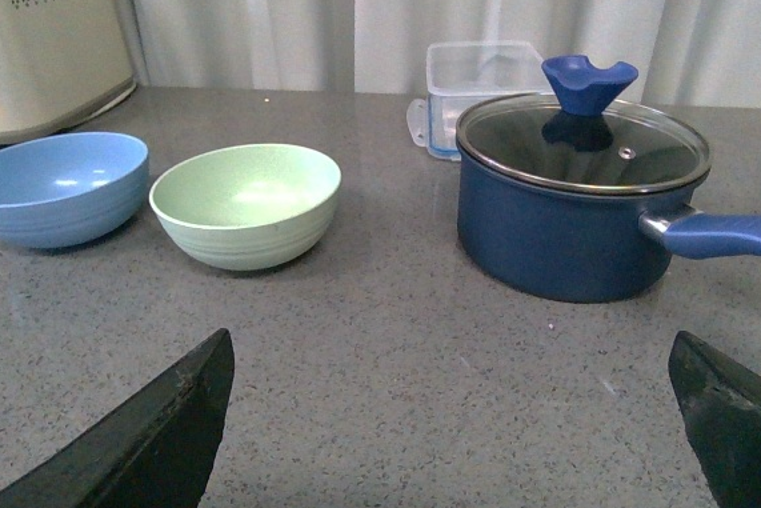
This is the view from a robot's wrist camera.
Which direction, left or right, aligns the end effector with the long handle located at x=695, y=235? right
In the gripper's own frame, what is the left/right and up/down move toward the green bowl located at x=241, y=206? left: 13.5 cm / down: 13.2 cm
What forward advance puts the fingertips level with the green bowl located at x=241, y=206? 30.3 cm
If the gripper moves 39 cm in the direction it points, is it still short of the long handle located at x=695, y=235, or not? no
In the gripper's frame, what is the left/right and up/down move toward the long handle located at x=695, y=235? right: 14.7 cm / down: 7.3 cm
